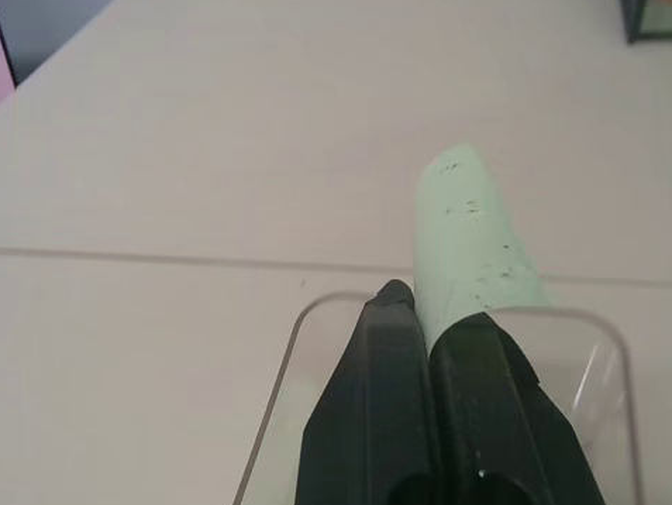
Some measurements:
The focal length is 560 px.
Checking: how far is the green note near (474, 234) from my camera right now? 87 millimeters
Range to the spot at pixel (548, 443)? 61 millimeters
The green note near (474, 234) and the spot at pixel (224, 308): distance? 187 millimeters
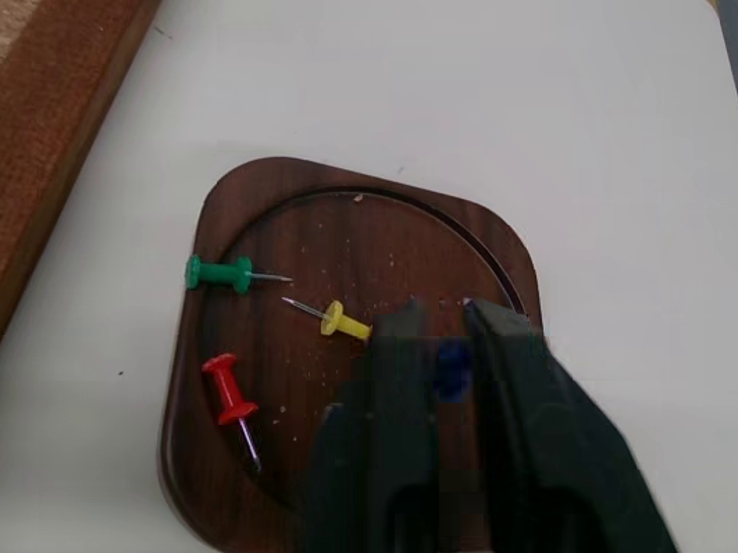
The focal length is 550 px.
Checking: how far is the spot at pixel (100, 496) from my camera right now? 102 millimeters
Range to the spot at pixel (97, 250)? 118 millimeters
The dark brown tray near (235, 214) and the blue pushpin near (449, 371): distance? 60 millimeters
